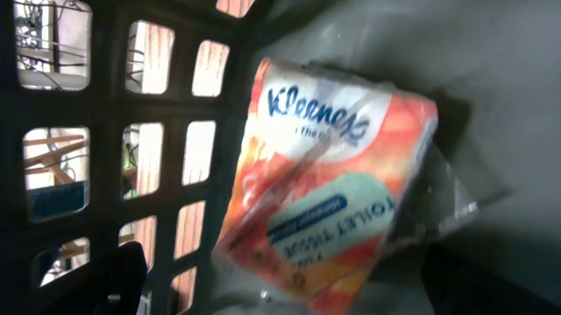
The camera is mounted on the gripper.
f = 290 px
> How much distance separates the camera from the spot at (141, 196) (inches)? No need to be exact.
4
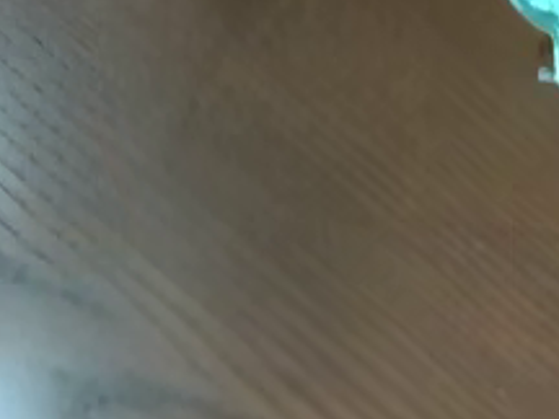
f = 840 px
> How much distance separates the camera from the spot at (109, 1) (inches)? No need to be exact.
11
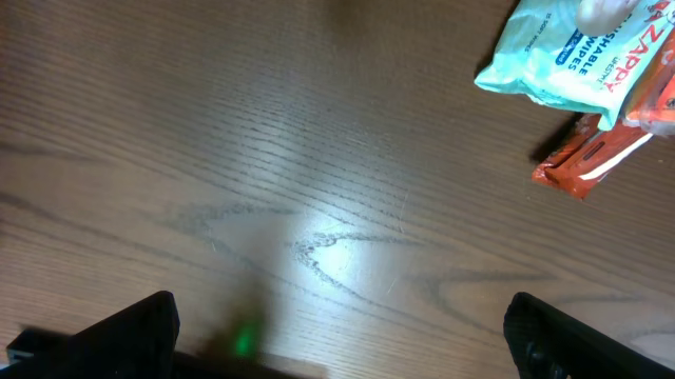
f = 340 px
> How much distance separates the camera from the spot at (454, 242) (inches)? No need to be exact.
11
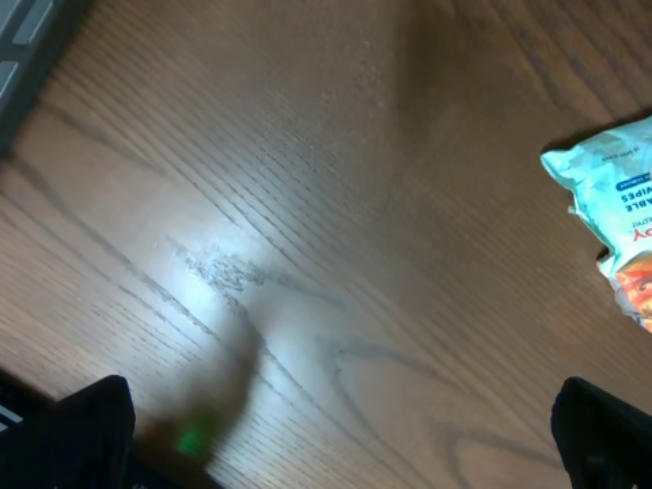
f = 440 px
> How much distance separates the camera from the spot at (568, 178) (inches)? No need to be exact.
10
